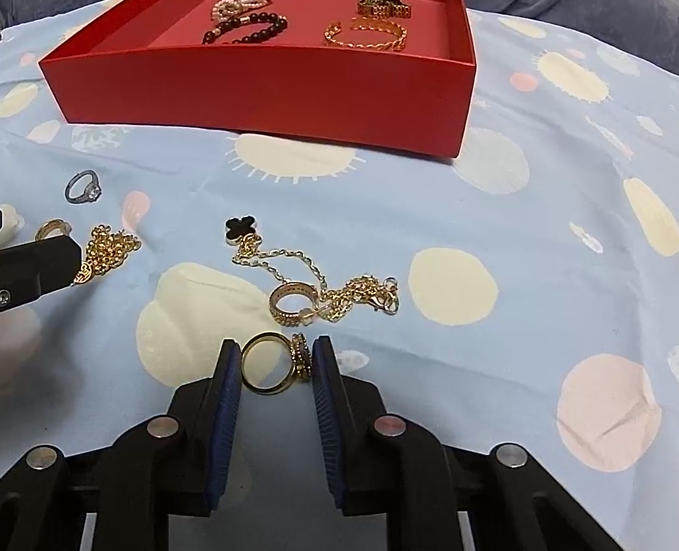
### From the camera's point of view, which is nearer: the spot at (375, 221) or the spot at (516, 436)?
a. the spot at (375, 221)
b. the spot at (516, 436)
b. the spot at (516, 436)

### Based on this photo, what's the distance between the spot at (516, 436) and the spot at (147, 290)?
a. 14.1 cm
b. 8.4 cm
a. 14.1 cm

### The spot at (517, 4) nearer to the lens than the spot at (468, 104)?
a. Yes
b. No
b. No

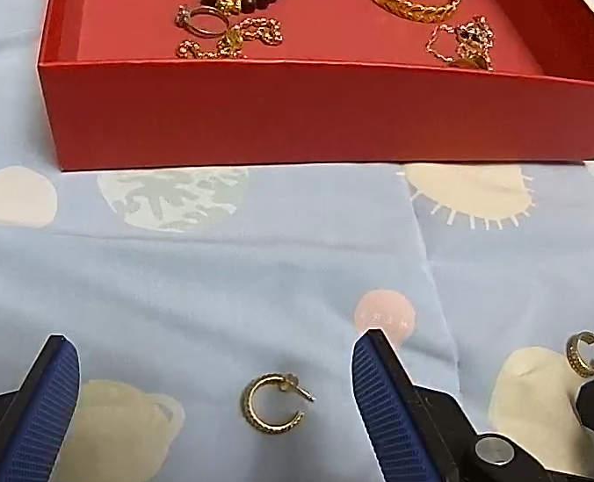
### From the camera's point of view, which is nearer: the spot at (284, 211) or the spot at (349, 443)?
a. the spot at (284, 211)
b. the spot at (349, 443)
b. the spot at (349, 443)

### Based on this photo, what's the distance between the spot at (349, 443) and the spot at (284, 211)?
a. 1.6 cm
b. 2.7 cm
c. 4.7 cm
d. 8.0 cm
d. 8.0 cm

### The spot at (375, 374) nearer to the lens than the spot at (51, 101)?
a. Yes
b. No
a. Yes

